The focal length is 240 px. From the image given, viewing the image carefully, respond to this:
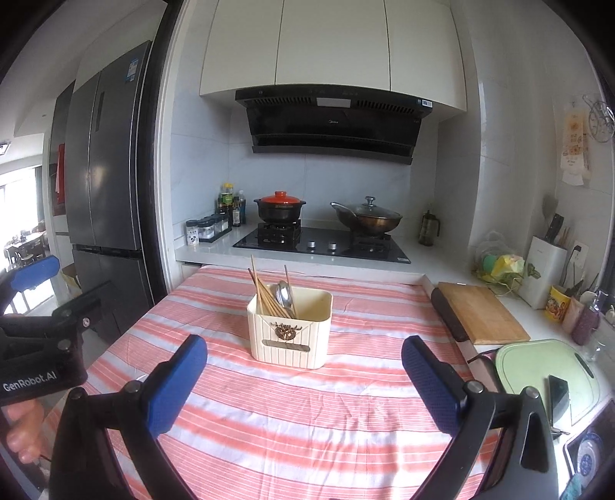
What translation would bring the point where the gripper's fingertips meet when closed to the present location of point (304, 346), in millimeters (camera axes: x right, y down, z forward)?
(2, 116, 303)

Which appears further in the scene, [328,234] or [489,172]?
[328,234]

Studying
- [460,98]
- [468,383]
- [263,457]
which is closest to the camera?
[468,383]

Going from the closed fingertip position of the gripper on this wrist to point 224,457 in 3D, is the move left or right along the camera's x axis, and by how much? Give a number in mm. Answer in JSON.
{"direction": "left", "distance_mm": 120}

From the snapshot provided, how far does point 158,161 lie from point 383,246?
1.007 meters

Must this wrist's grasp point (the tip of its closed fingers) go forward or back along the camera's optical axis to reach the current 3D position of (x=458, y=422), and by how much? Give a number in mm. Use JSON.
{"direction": "back", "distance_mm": 72}

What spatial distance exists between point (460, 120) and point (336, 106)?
2.017 ft

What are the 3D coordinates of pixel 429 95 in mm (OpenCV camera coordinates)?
(542, -734, 709)

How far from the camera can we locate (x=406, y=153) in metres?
1.062

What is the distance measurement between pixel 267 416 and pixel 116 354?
0.390 metres

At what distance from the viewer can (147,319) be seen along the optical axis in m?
0.543

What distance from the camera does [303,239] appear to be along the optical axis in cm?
110.6

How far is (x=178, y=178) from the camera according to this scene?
0.852 m

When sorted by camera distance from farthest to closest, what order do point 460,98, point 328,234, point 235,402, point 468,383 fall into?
point 328,234, point 460,98, point 235,402, point 468,383

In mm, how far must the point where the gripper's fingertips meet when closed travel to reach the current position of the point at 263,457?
293

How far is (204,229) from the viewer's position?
0.999m

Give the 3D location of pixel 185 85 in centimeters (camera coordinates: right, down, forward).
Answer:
(-50.9, -78.4, 70.5)

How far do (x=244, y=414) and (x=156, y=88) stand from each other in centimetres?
108.9

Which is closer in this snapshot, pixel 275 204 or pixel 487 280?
pixel 487 280

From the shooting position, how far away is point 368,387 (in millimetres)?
405

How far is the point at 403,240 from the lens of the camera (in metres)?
1.239

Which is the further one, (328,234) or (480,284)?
(328,234)

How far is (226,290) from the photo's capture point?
728 millimetres

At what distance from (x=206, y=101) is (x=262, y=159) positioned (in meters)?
0.492

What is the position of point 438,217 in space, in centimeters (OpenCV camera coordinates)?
(74.0, -26.7, 112.0)

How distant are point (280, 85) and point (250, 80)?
141mm

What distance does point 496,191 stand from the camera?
2.310ft
